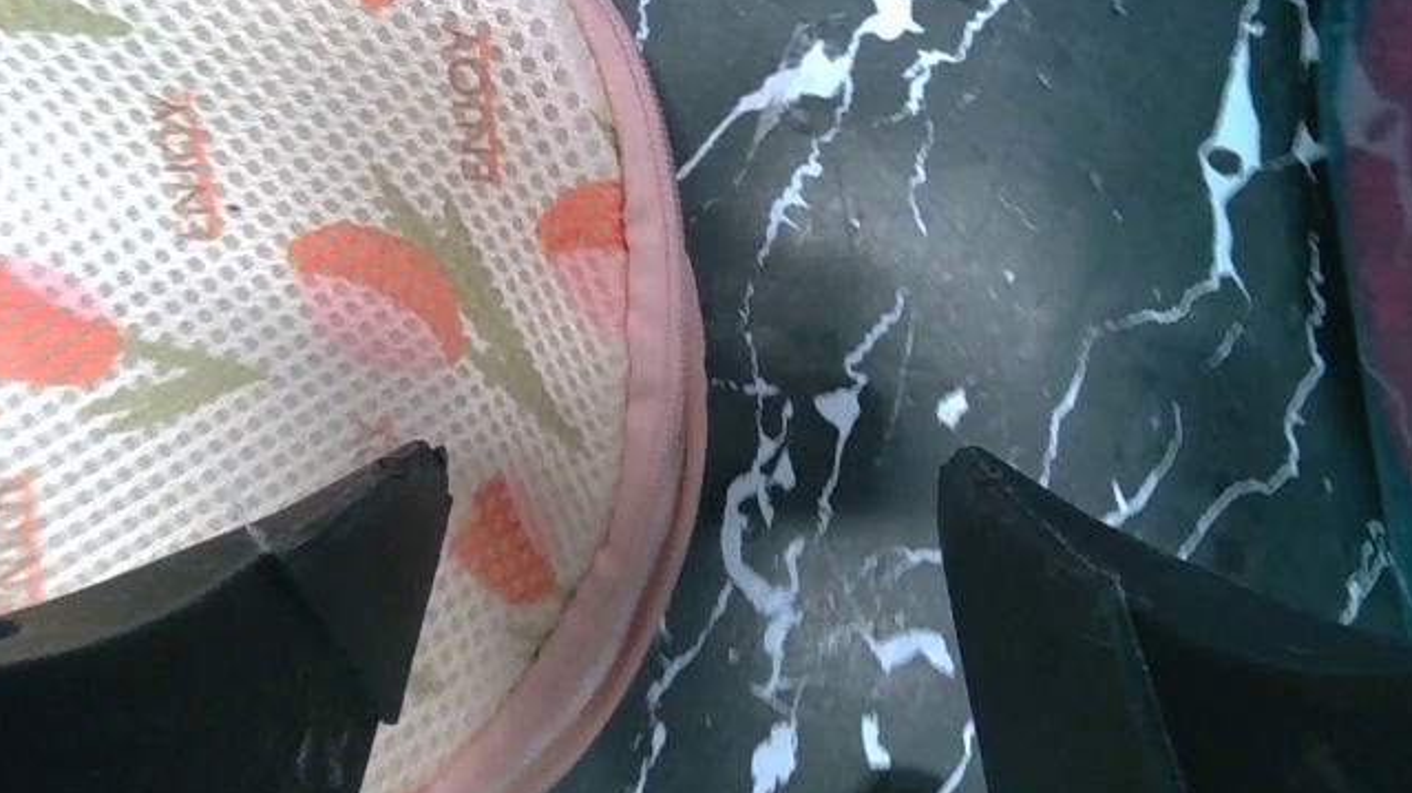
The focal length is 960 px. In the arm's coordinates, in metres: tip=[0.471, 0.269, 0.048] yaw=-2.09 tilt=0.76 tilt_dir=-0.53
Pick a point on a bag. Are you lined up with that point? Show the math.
Bag: pixel (244, 226)
Going straight down, the gripper lands at: (687, 461)
Error right in the image ~ -0.066 m
Error up in the image ~ 0.037 m
Image right, in the arm's axes = (cos(yaw), sin(yaw)) = (cos(-2.09), sin(-2.09)) = (-0.496, -0.868)
Image up, in the arm's axes = (-sin(yaw), cos(yaw)) = (0.868, -0.496)
Move = error right * image right + error up * image up = -0.066 * (-0.496, -0.868) + 0.037 * (0.868, -0.496) = (0.065, 0.039) m
Goal = tip + move = (0.471, 0.269) + (0.065, 0.039) = (0.536, 0.308) m
Length of the move = sqrt(0.065**2 + 0.039**2) = 0.076 m
Lined up (within 0.02 m)? 0.076 >= 0.02, so no
